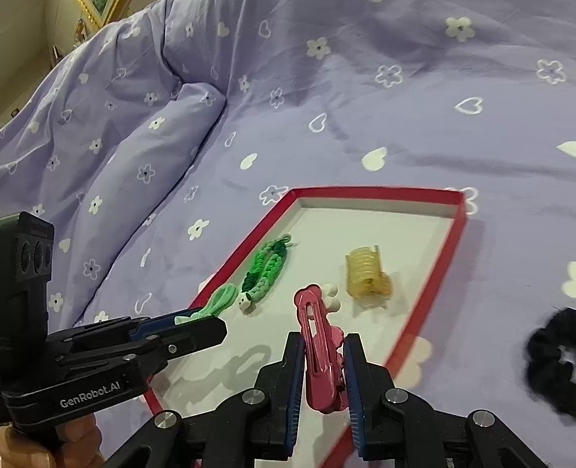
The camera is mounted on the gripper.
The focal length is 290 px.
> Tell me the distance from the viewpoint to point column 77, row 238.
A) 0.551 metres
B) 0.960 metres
A) 0.551 metres
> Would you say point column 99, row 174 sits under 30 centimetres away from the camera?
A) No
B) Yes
A) No
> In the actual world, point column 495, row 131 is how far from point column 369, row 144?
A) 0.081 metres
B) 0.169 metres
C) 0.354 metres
B) 0.169 metres
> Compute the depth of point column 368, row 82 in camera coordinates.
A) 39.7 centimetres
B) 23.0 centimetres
A) 39.7 centimetres
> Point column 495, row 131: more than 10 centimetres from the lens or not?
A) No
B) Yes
B) Yes
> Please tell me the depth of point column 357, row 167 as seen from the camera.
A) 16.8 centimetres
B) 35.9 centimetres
B) 35.9 centimetres
